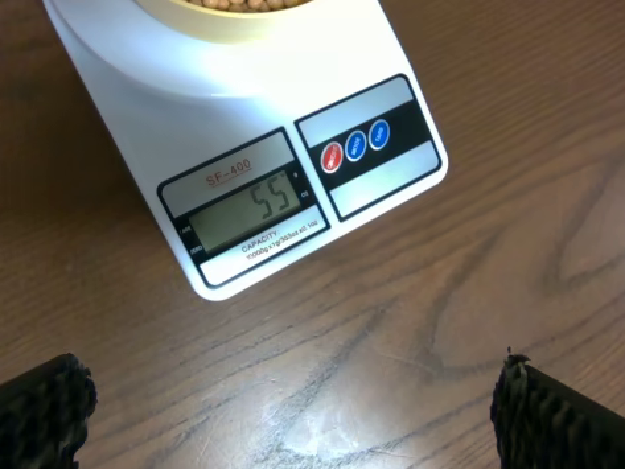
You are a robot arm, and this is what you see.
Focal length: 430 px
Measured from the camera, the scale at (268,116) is 0.21m away.
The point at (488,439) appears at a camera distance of 0.25m.
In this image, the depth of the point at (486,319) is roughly 0.25m.
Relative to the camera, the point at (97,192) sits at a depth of 0.21m.
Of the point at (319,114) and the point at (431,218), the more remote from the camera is the point at (431,218).
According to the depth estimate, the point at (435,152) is 0.23m from the camera.
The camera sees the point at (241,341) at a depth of 0.22m.
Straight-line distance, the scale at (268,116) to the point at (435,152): 0.09m.
